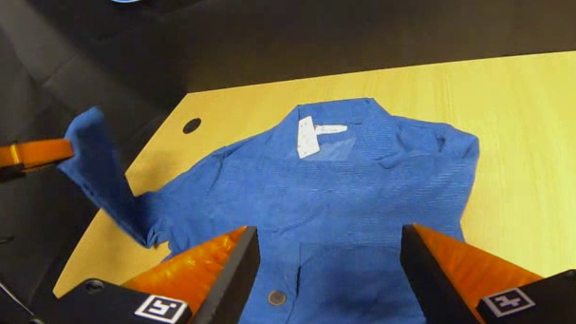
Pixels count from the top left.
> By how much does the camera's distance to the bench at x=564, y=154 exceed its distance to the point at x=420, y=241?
The bench at x=564, y=154 is farther by 14.6 cm.
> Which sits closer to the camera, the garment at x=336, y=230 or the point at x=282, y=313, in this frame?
Pretty sure it's the point at x=282, y=313.
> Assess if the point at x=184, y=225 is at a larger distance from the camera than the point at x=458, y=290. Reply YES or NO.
YES
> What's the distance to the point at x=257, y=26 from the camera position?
Somewhere near 51.1 cm.
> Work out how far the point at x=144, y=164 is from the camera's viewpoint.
Its depth is about 69.6 cm.
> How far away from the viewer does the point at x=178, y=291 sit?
9.6 cm from the camera.
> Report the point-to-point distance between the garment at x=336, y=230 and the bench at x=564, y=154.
Around 31.7 cm, point to point.
